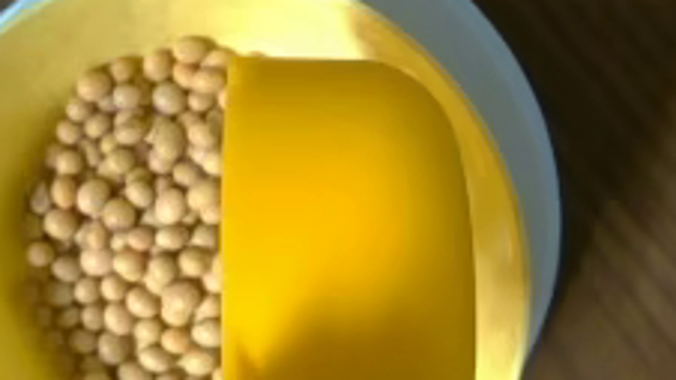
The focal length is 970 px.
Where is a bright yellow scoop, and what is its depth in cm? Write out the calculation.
Location: (348, 207)
Edge pixels: (225, 287), (474, 287)
Span in the image = 474 - 225 = 249 px
Real span: about 3.2 cm
Depth = focal length * real span / span in the image = 970 * 3.2 / 249 = 12.5 cm
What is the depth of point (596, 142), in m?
0.25
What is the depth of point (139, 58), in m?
0.21
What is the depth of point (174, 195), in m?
0.21
